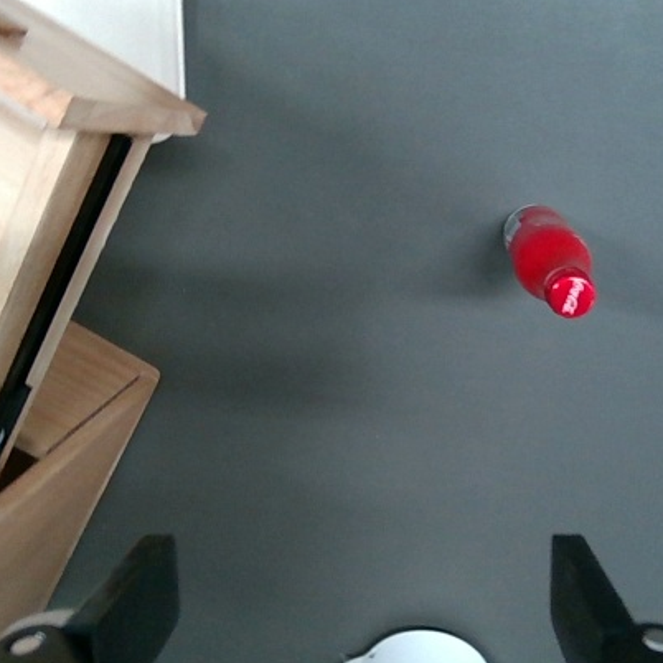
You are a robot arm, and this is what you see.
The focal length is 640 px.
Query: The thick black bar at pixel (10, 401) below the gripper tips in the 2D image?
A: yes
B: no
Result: B
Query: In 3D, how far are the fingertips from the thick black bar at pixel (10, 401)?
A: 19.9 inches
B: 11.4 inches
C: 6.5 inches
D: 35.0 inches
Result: B
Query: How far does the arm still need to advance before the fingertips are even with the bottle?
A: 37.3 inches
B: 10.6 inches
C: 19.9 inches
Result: B
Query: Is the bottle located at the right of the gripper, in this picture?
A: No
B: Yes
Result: B
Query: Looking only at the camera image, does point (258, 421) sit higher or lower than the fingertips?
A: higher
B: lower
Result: A
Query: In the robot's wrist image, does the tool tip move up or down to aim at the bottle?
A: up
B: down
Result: A
